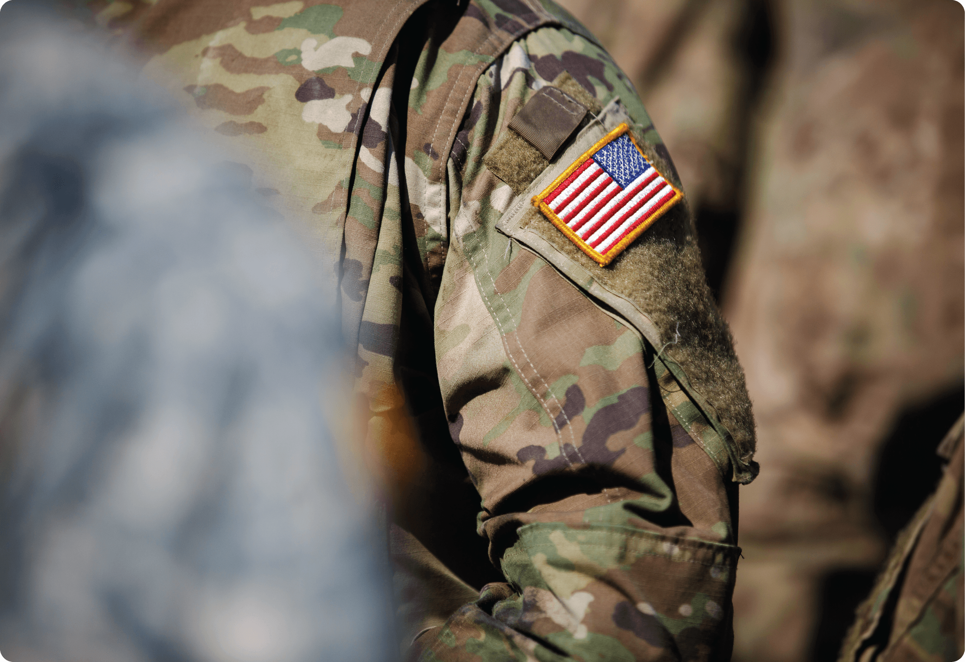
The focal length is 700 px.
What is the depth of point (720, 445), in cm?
39.0
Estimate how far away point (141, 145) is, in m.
0.414
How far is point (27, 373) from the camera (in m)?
0.388
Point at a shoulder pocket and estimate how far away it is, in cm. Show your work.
Position in the image: (649, 290)
Edges: (562, 153), (756, 472)
Size in the image = √((756 - 562)² + (472 - 153)²) = 373 px
True size ≈ 21.0 cm
Distance from the camera = focal length · true size / size in the image = 700 · 21.0 / 373 = 39.4 cm
